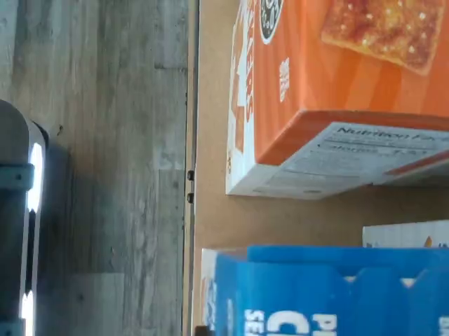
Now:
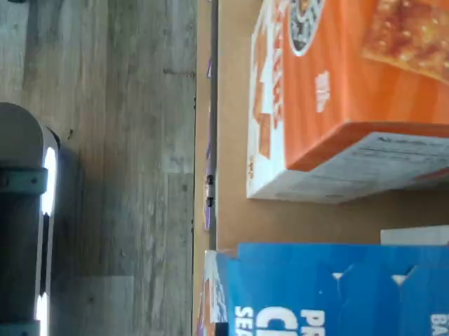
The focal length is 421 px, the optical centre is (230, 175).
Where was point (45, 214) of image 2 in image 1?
[32, 211]
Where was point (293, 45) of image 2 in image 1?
[262, 32]
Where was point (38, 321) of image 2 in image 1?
[24, 320]
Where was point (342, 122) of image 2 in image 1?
[299, 110]
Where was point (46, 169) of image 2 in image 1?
[32, 165]
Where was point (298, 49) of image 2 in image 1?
[266, 36]
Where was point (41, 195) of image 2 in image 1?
[27, 192]
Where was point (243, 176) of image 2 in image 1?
[223, 172]
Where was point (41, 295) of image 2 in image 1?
[26, 293]
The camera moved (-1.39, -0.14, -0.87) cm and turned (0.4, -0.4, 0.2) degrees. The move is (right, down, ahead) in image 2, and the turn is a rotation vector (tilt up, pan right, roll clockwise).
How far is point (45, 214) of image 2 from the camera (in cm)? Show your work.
In image 1: (32, 211)
Lens distortion: small
Without the rotation = (32, 211) rotated by (-0.4, 0.4, -0.2) degrees = (36, 215)
Parallax in x = 36 - 45 = -9 px, too small to triangulate
Depth ≈ 71.5 cm
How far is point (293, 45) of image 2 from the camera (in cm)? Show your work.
In image 1: (262, 32)
Lens distortion: small
Without the rotation = (262, 32) rotated by (-0.4, 0.4, -0.2) degrees = (264, 35)
Parallax in x = 264 - 293 = -29 px
Pixels from centre = 264 - 230 = 34 px
Depth = (focal length * move right - pixels from centre * move ahead) / parallax = (421 * (-1.39) - 34 * (-0.87)) / (-29) = (-585.19 - (-29.58)) / (-29) = -555.61 / (-29) = 19.2 cm
